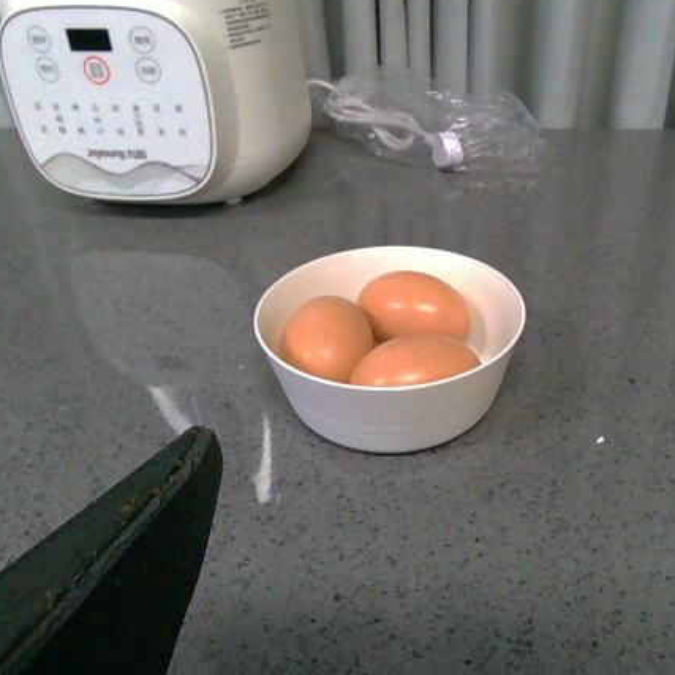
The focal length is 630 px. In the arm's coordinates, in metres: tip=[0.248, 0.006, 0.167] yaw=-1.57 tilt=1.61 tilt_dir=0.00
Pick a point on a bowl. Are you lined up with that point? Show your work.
Bowl: pixel (381, 416)
Going straight down, the gripper lands: below the picture
Error right in the picture ≈ -0.023 m
Error up in the picture ≈ 0.112 m
Picture right, in the arm's axes = (cos(yaw), sin(yaw)) = (cos(-1.57), sin(-1.57)) = (0.001, -1.000)
Picture up, in the arm's axes = (-sin(yaw), cos(yaw)) = (1.000, 0.001)
Move = error right · picture right + error up · picture up = -0.023 · (0.001, -1.000) + 0.112 · (1.000, 0.001) = (0.112, 0.023) m
Target = tip + move = (0.248, 0.006) + (0.112, 0.023) = (0.360, 0.029) m
Distance to move = √(0.112² + 0.023²) = 0.114 m
Lined up (within 0.02 m)? 0.114 ≥ 0.02, so no
